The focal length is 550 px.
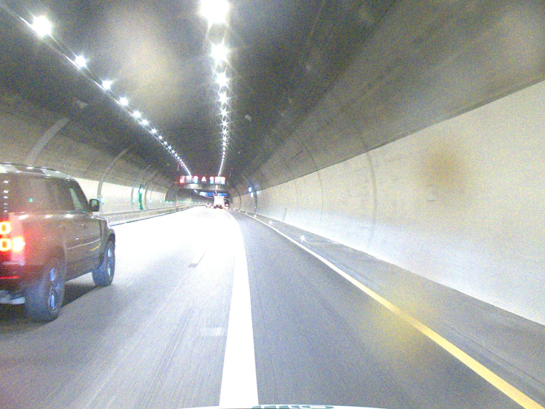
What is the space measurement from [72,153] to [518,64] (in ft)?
118

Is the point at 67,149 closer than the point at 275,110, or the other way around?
the point at 275,110

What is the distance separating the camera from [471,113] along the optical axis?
30.6 ft

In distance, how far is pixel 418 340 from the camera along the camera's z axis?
20.3 ft

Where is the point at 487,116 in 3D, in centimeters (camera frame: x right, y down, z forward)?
(345, -134, 886)

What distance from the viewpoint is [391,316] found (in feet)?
24.2

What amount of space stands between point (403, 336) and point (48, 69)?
22.7 m

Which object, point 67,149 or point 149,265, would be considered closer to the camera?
point 149,265

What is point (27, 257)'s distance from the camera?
239 inches

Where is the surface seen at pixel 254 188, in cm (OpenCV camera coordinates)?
(-259, -211, 7816)

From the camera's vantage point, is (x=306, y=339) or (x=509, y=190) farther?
(x=509, y=190)

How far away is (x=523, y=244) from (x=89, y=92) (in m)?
27.0

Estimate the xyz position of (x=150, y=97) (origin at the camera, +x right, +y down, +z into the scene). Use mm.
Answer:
(-8149, -6754, 36444)

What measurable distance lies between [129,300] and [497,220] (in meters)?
5.95

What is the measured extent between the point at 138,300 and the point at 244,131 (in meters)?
34.1

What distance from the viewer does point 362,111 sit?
1560 cm

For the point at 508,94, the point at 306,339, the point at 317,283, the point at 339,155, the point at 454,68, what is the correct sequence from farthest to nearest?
the point at 339,155 > the point at 317,283 > the point at 454,68 > the point at 508,94 > the point at 306,339

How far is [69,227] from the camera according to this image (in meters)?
7.52

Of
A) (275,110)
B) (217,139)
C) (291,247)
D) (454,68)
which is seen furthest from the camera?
(217,139)

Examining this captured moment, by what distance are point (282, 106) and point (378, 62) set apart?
503 inches

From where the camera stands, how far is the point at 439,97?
1034 cm

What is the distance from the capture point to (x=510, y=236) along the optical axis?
8441 millimetres

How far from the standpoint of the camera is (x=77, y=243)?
7.71 m
